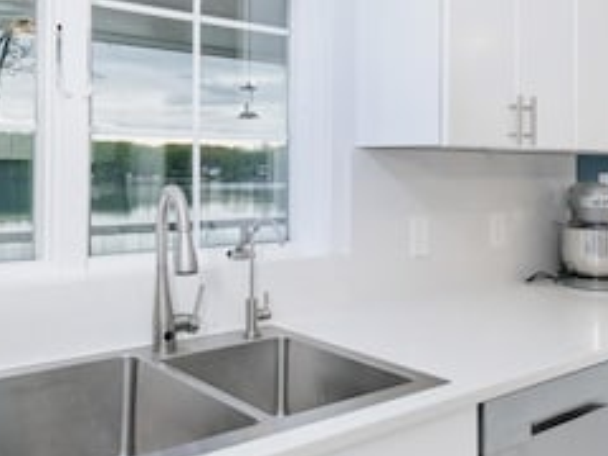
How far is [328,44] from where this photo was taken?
190cm

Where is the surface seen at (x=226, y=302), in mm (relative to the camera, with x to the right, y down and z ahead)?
(-200, 177, 1702)

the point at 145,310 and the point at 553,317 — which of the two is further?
the point at 553,317

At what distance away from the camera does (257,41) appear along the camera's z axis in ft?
6.13

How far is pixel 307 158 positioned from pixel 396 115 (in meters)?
0.29

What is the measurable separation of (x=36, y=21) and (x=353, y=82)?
902 millimetres

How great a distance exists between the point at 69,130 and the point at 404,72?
89 centimetres

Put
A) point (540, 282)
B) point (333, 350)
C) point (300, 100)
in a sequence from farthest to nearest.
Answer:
point (540, 282) → point (300, 100) → point (333, 350)

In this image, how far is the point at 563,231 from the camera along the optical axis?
8.18 ft

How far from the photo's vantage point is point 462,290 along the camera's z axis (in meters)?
2.29

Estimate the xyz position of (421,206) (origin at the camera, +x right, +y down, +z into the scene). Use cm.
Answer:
(37, -8, 215)

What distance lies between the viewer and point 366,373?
146 centimetres

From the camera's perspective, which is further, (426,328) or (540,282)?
(540,282)

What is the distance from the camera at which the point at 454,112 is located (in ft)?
5.67

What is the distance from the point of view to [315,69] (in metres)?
1.91

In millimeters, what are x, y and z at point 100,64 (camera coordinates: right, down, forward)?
(-496, -401, 1550)

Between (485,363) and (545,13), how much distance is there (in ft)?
3.53

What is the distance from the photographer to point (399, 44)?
5.91 ft

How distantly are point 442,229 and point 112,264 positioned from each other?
44.3 inches

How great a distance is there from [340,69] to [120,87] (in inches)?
25.8

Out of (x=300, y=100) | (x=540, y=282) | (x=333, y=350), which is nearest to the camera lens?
(x=333, y=350)

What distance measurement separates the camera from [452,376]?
1.37 m
